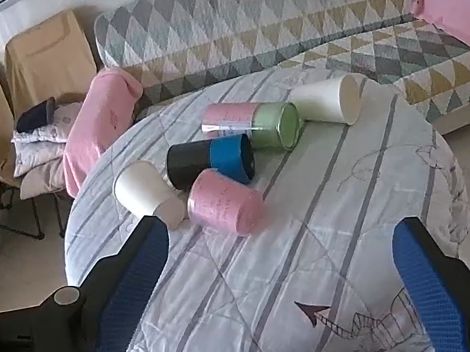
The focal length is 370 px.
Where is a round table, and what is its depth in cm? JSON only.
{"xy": [262, 291], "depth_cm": 33.8}
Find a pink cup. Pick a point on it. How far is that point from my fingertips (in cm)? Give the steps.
Where the fingertips would meet: at (281, 227), depth ≈ 12.9 cm
Pink cup: at (225, 201), depth ≈ 38.4 cm
Ahead = object depth - fingertip depth = 38.4 - 12.9 = 25.5 cm
Right of the fingertips ≈ -5.8 cm
Down from the fingertips ≈ 4.3 cm
Total distance = sqrt(ahead^2 + right^2 + down^2) = sqrt(25.5^2 + (-5.8)^2 + 4.3^2) = 26.5 cm
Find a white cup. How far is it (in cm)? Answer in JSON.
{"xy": [147, 197], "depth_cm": 41.8}
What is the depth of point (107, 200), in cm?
51.1
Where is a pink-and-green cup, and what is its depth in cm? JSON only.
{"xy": [253, 123], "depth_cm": 49.6}
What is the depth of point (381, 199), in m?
0.397
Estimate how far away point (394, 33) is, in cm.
154.3
